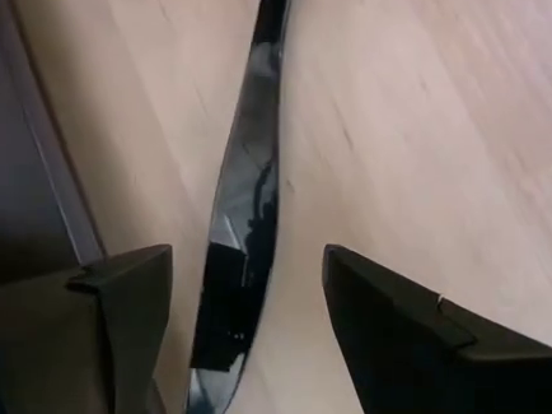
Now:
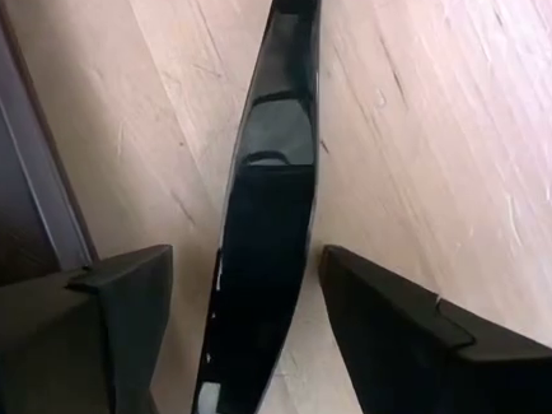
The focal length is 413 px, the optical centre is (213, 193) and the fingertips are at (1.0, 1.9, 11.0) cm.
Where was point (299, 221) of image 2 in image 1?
[266, 243]
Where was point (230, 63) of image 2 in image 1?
[215, 123]
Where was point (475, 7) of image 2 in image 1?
[404, 77]
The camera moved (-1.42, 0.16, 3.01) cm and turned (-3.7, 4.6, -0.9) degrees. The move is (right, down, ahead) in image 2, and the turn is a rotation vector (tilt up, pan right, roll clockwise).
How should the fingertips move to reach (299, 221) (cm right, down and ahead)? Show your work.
In image 1: (266, 243)
Lens distortion: small
With the camera's turn undone = (266, 243) rotated by (3.7, -4.6, 0.9) degrees = (232, 216)
Parallax in x = 232 - 299 = -67 px
Pixels from centre = 232 - 213 = 19 px
Depth = (focal length * move right - pixels from centre * move ahead) / parallax = (413 * (-1.42) - 19 * 3.01) / (-67) = (-586.46 - 57.19) / (-67) = -643.65 / (-67) = 9.6 cm
Right of the camera = (x - centre x) * depth / focal length = (299 - 213) * 9.6 / 413 = 2.0 cm
Down from the camera = (y - centre y) * depth / focal length = (221 - 193) * 9.6 / 413 = 0.7 cm
From the fingertips = (right, down, depth) - fingertips = (2.0, 0.7, 9.6) - (1.0, 1.9, 11.0) = (1.0, -1.2, -1.4) cm
Between the fingers? maybe
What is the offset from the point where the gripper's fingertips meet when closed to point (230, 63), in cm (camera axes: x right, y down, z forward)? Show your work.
In image 1: (215, 123)
Lens distortion: small
With the camera's turn undone = (215, 123) rotated by (3.7, -4.6, 0.9) degrees = (183, 95)
Parallax in x = 183 - 230 = -47 px
Pixels from centre = 183 - 213 = -30 px
Depth = (focal length * move right - pixels from centre * move ahead) / parallax = (413 * (-1.42) - (-30) * 3.01) / (-47) = (-586.46 - (-90.3)) / (-47) = -496.16 / (-47) = 10.6 cm
Right of the camera = (x - centre x) * depth / focal length = (230 - 213) * 10.6 / 413 = 0.4 cm
Down from the camera = (y - centre y) * depth / focal length = (63 - 193) * 10.6 / 413 = -3.3 cm
From the fingertips = (right, down, depth) - fingertips = (0.4, -3.3, 10.6) - (1.0, 1.9, 11.0) = (-0.6, -5.2, -0.4) cm
Between the fingers? no
